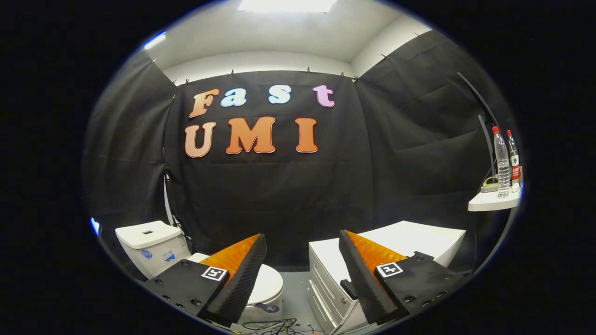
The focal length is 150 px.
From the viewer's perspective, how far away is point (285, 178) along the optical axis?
47.20 inches

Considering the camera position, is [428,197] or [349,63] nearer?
[428,197]

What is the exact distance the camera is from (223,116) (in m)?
1.154

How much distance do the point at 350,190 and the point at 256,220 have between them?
2.757ft

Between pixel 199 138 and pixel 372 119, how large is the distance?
5.260 feet

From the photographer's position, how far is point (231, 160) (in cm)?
114.3

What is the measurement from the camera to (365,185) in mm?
1252

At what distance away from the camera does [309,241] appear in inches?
47.80

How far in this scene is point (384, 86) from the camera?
3.401 feet

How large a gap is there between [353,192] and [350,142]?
19.79 inches

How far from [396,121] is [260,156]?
45.77 inches

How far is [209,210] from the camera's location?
113.9 cm

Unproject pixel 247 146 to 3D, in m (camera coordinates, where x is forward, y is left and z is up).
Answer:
(1.152, 0.446, 0.250)

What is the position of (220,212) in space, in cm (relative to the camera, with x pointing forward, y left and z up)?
(114.6, 70.9, -38.7)

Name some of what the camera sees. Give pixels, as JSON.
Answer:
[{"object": "toilet", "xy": [153, 251]}]

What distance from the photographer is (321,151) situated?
123.9 cm

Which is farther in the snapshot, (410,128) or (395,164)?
(395,164)

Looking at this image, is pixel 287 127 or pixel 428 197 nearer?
pixel 428 197
